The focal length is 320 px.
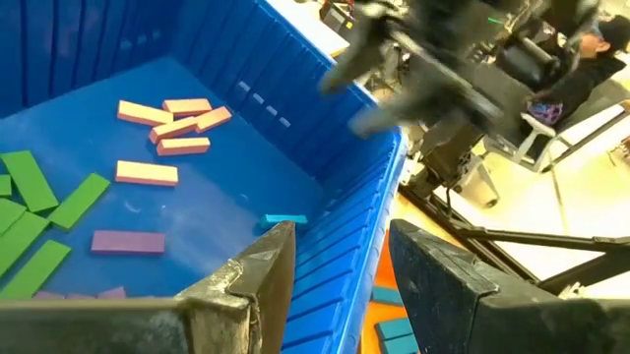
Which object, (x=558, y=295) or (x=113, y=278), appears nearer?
(x=113, y=278)

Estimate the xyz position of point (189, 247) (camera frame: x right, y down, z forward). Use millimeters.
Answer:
(-128, 68, 318)

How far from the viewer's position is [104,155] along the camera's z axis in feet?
1.066

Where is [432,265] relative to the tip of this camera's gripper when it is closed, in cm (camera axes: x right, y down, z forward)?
(1.7, 0.1, -3.4)

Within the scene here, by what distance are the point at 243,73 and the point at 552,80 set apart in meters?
0.420

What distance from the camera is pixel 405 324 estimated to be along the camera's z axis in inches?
19.93

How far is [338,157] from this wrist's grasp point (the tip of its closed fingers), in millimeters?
351

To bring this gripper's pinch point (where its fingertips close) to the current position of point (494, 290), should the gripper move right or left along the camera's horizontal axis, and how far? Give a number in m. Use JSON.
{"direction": "right", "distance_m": 0.024}

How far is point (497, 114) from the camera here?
0.680 feet

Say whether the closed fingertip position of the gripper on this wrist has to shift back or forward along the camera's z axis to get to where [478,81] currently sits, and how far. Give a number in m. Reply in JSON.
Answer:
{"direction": "forward", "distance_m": 0.101}

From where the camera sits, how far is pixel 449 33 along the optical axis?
0.224m

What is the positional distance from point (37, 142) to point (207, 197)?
16.3 cm

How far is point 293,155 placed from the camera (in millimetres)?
474

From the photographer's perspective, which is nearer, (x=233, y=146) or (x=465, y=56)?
(x=465, y=56)

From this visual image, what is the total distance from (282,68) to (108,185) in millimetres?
243

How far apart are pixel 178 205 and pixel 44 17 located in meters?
0.201

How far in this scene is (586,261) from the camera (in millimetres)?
670

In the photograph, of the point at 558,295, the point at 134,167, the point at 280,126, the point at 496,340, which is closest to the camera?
the point at 496,340

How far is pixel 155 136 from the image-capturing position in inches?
14.18

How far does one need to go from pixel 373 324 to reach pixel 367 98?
0.339 meters

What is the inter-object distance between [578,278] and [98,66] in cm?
92.0

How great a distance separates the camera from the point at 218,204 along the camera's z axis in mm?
364

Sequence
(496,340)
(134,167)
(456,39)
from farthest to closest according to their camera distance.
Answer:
1. (134,167)
2. (456,39)
3. (496,340)

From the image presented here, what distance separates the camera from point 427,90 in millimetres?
225

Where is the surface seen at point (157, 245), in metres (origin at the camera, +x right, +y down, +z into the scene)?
(-0.149, 0.062, 0.297)

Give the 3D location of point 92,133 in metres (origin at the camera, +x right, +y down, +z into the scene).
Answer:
(-0.236, -0.049, 0.331)

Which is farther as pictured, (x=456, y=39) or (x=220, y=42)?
(x=220, y=42)
